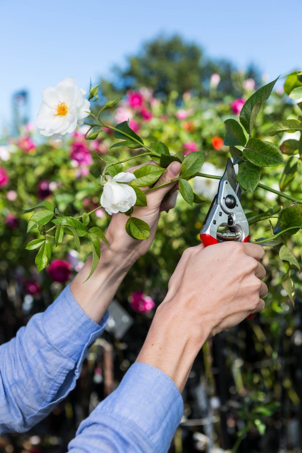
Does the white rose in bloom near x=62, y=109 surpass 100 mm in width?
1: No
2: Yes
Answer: 1
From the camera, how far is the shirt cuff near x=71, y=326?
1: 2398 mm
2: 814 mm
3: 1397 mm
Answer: 2
